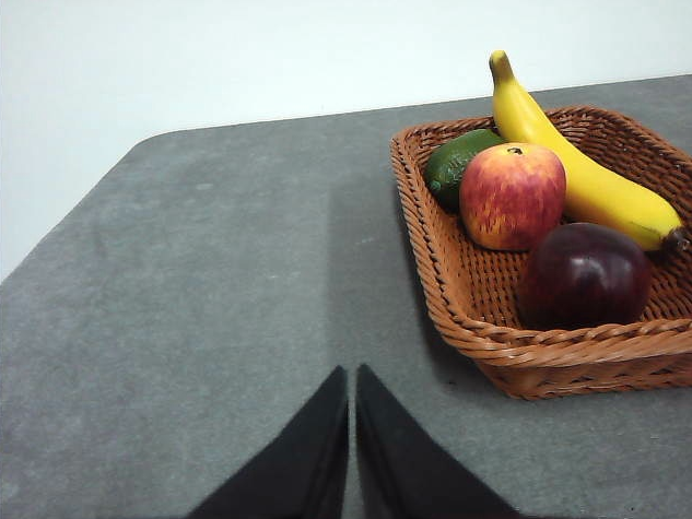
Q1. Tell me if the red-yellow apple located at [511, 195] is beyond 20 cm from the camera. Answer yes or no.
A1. yes

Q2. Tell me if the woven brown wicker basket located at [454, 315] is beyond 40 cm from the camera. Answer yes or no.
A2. no

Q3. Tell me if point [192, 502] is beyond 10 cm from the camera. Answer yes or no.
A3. yes

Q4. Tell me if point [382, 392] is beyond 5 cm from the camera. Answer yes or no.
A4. yes

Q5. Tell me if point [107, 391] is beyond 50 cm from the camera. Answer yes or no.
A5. no

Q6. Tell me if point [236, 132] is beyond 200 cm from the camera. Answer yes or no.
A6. no

